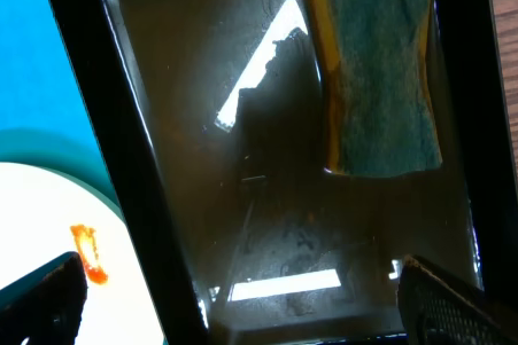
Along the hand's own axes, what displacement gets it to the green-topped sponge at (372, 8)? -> 5.8 cm right, 5.5 cm up, 10.2 cm forward
